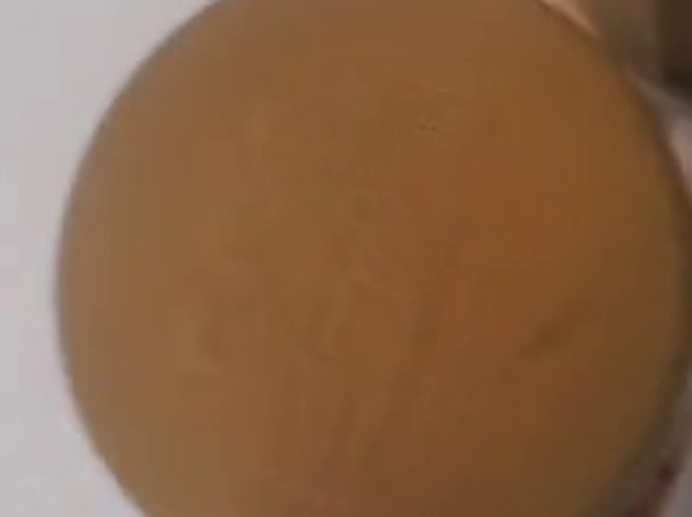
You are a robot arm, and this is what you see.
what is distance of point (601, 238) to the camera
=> 161mm
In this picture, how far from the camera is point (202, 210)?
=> 179mm
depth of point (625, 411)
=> 156mm
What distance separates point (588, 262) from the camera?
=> 161mm
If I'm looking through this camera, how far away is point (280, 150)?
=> 177mm
